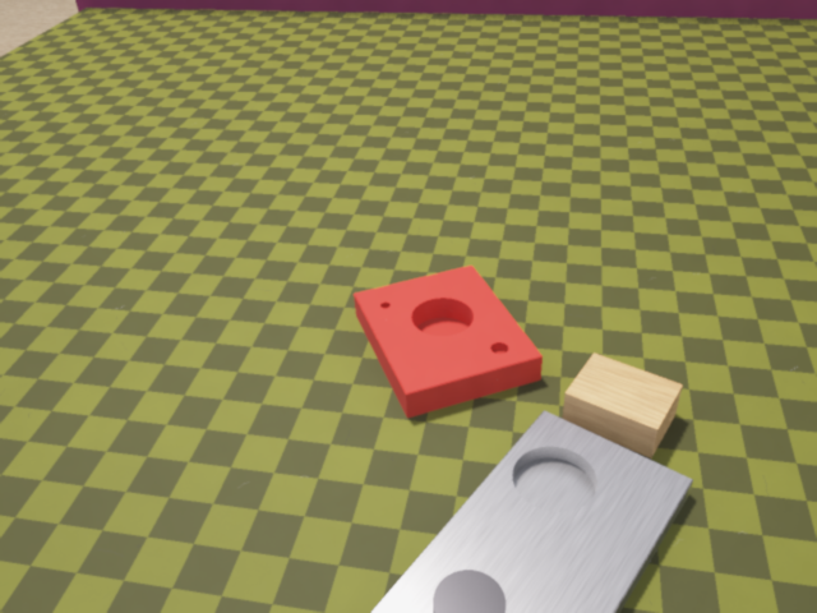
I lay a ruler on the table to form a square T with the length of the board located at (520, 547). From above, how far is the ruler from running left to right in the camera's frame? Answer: 39°.
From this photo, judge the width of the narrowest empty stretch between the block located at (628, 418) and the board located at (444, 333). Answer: 0.8 inches.
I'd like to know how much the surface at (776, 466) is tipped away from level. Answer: 0°.
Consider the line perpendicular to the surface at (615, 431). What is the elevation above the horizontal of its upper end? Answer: 0°.
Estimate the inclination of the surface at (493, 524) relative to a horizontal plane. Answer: 0°.
